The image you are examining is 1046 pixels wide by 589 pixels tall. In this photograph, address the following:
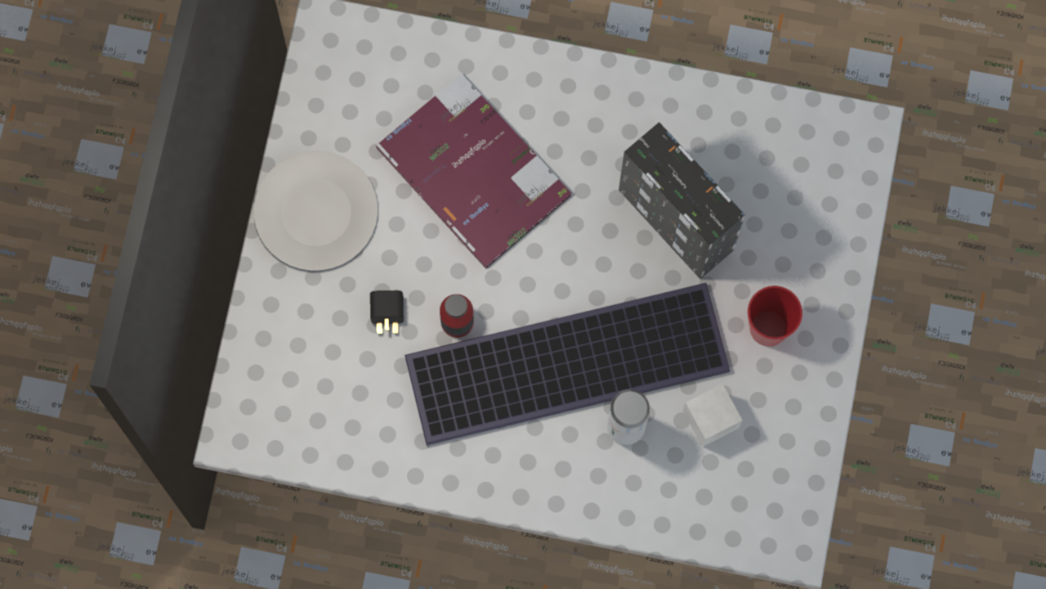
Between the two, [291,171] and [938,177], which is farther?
[938,177]

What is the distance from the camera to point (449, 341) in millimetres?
3909

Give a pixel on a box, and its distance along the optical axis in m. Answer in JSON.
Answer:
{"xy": [680, 200], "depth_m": 3.755}

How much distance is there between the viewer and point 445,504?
3.855 m

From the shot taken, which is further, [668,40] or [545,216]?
[668,40]

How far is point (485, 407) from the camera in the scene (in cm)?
387.0

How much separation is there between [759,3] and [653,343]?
975mm

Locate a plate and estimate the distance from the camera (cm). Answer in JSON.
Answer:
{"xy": [315, 210], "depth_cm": 394.7}

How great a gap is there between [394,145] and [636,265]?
0.383 meters

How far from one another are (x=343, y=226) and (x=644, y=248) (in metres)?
0.425

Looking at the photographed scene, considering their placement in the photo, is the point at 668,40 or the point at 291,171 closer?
the point at 291,171

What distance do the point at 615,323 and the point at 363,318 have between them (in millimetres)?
353

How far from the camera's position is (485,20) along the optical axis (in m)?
4.658

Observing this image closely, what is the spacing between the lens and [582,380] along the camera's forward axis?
12.728 ft

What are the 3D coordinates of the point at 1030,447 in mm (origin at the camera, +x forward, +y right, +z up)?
(4496, 816, -245)

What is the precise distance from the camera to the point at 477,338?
3.896 m

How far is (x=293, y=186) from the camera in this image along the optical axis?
12.976 feet

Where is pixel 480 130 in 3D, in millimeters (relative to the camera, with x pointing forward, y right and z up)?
(3964, -61, 232)

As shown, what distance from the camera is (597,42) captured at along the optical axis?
183.09 inches
